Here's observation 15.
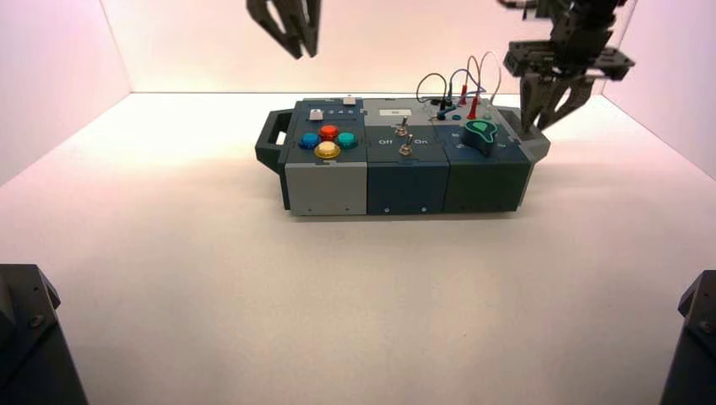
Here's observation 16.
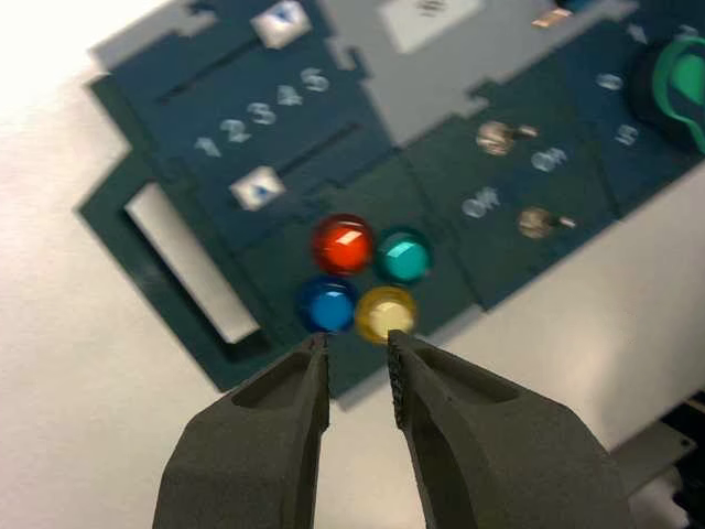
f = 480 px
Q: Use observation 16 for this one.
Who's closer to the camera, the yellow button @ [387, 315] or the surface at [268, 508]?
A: surface at [268, 508]
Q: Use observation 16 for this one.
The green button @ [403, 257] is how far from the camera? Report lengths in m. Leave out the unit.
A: 0.249
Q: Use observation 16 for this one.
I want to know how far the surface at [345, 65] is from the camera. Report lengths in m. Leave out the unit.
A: 0.233
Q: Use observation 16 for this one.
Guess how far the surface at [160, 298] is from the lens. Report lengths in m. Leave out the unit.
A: 0.253
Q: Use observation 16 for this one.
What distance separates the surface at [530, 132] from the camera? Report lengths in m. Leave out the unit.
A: 0.268
